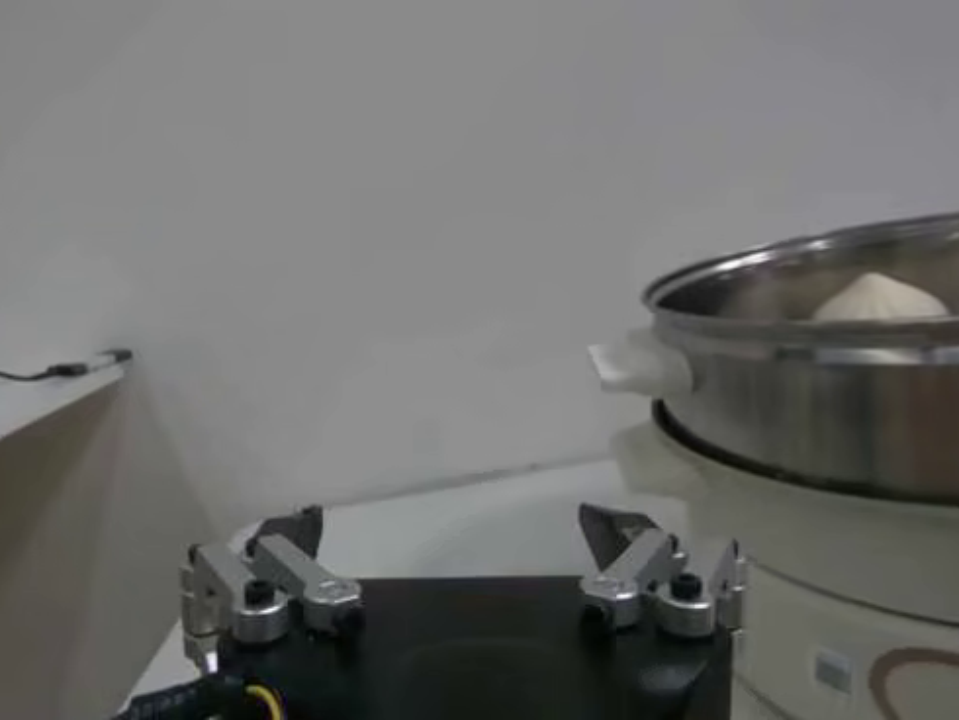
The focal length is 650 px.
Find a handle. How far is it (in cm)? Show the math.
Position in the image: (640, 366)
Endpoints: (597, 377), (681, 356)
Apparent size = √((681 − 597)² + (377 − 356)²) = 87 px
Real size ≈ 4.3 cm
Distance = focal length × real size ÷ apparent size = 650 × 4.3 ÷ 87 = 32.1 cm
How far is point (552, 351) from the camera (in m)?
0.69
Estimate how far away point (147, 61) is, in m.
0.64
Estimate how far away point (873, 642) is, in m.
0.28
